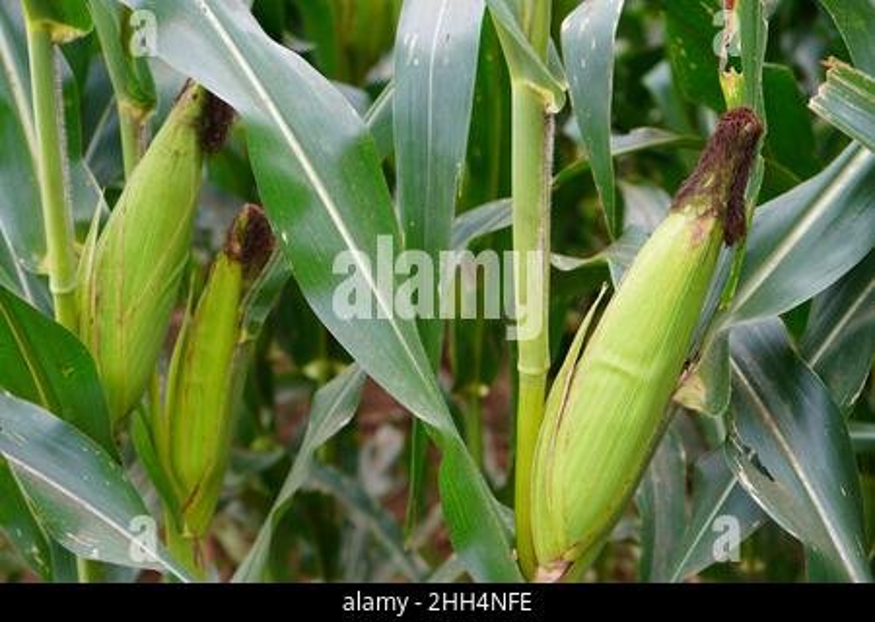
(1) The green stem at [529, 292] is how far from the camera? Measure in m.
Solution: 1.026 m.
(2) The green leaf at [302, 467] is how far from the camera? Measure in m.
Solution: 1.183 m.
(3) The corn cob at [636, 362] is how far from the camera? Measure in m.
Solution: 0.978 m.
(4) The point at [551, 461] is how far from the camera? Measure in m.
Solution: 1.005 m.
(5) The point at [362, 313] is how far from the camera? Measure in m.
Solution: 1.043 m.
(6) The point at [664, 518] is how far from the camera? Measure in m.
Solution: 1.298 m.
